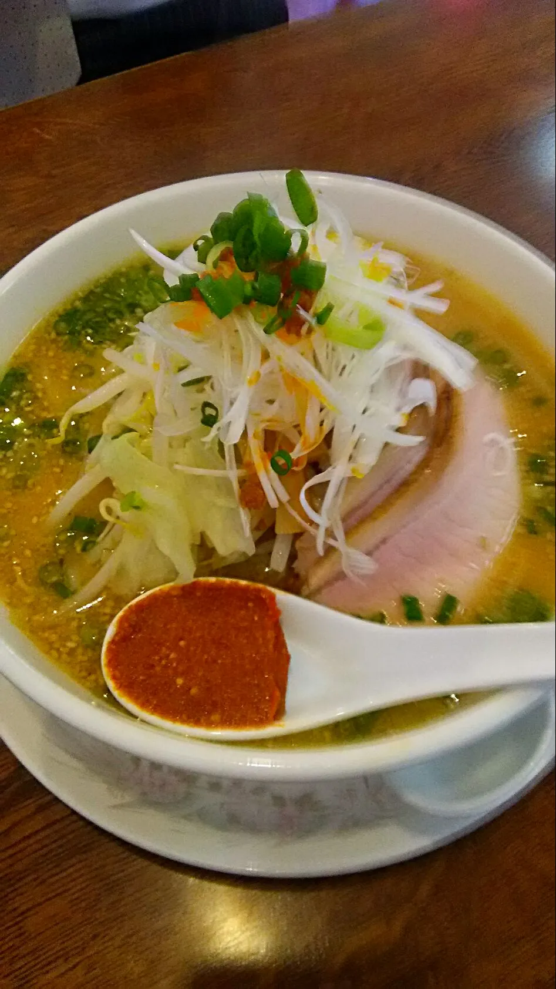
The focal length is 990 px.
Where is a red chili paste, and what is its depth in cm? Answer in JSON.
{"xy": [203, 656], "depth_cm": 31.0}
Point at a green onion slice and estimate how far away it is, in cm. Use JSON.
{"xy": [356, 333], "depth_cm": 31.1}
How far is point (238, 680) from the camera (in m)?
0.310
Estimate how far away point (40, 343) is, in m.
0.392
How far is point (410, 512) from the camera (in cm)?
33.4
